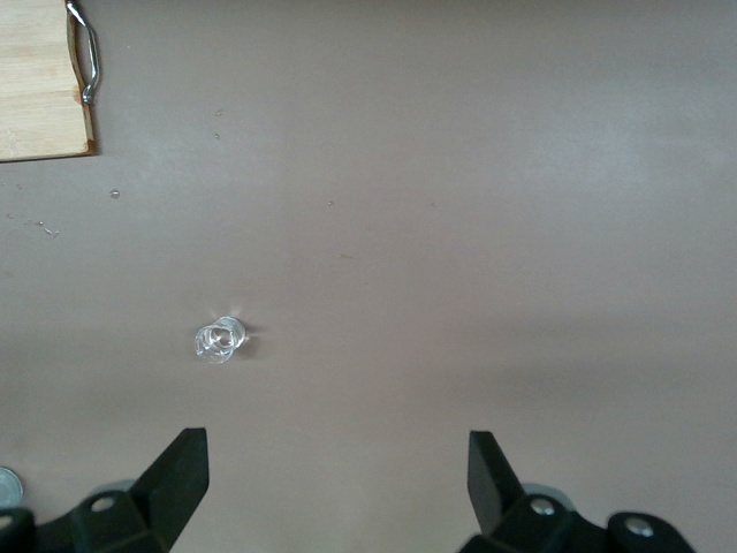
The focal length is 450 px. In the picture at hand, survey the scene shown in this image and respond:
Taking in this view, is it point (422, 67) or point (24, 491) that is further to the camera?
point (24, 491)

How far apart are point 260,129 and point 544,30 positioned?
37.5 cm

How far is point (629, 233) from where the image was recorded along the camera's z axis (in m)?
0.586

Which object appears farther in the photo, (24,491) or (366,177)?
(24,491)

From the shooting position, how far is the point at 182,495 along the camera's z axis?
0.131m

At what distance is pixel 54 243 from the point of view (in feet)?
1.910

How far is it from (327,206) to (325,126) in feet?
0.332

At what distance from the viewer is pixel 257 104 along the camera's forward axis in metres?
0.559

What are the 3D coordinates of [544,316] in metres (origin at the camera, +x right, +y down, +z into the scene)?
(0.233, 0.051, 0.600)

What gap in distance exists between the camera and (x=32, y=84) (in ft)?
1.767

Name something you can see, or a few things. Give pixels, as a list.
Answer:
- glass (219, 340)

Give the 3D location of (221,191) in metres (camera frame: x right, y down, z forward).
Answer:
(-0.193, -0.112, 0.574)

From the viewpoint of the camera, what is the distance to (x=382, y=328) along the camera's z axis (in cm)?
60.1

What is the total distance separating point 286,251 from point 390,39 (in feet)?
0.973

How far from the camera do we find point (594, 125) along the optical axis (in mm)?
566

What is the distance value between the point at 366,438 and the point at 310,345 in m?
0.155

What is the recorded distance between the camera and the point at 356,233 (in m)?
0.583

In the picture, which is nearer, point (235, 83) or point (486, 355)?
point (235, 83)
